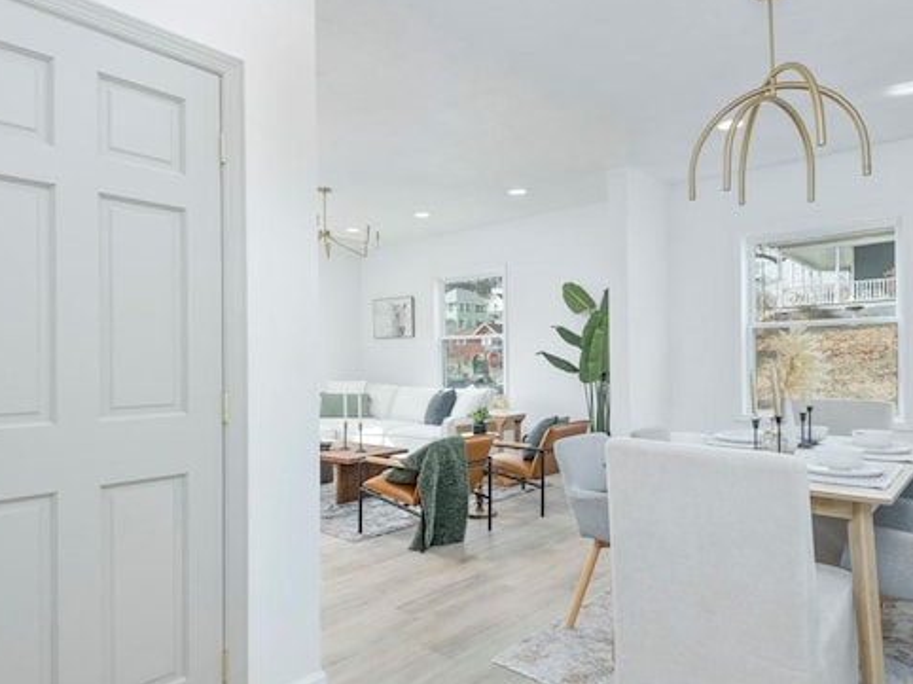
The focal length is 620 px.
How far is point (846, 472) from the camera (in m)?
2.035
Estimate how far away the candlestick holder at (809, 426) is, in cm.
289.6
